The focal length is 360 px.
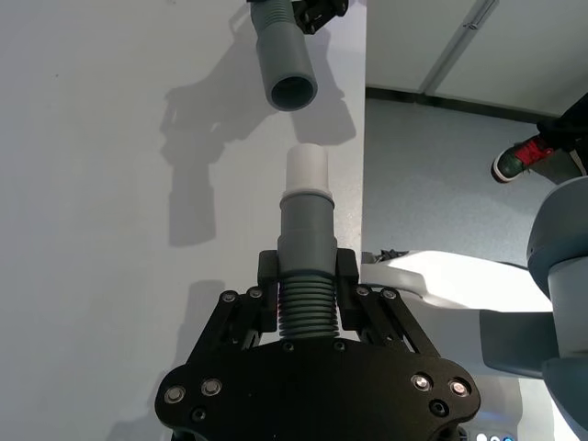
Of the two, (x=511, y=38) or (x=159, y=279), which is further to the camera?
(x=511, y=38)

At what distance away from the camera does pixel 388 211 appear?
123.4 centimetres

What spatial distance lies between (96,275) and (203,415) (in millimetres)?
187

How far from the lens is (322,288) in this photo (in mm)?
161

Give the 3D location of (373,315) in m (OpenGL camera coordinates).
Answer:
(0.032, -0.037, -0.143)

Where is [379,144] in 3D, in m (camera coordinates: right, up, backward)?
(0.318, 0.282, -1.327)

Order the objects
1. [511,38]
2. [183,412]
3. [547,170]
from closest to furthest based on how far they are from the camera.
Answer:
1. [183,412]
2. [511,38]
3. [547,170]

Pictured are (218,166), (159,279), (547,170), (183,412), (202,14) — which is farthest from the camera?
(547,170)

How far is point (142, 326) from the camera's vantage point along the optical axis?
242 millimetres

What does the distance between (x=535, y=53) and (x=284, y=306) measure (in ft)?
4.678

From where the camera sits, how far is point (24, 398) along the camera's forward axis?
213 mm

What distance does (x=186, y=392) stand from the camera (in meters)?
0.106

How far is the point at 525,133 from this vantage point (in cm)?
148.0

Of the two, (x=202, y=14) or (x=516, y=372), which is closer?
(x=202, y=14)

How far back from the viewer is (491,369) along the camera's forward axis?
0.638 m

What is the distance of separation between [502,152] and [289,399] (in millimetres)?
1551

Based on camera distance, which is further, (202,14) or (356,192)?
(202,14)

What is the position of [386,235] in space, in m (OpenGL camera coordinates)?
(0.308, -0.047, -1.201)

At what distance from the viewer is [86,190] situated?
272mm

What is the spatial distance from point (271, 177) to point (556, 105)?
1569 mm

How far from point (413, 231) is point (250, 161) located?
1.025 meters

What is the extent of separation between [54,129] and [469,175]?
1368 mm

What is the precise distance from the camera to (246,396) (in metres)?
0.105
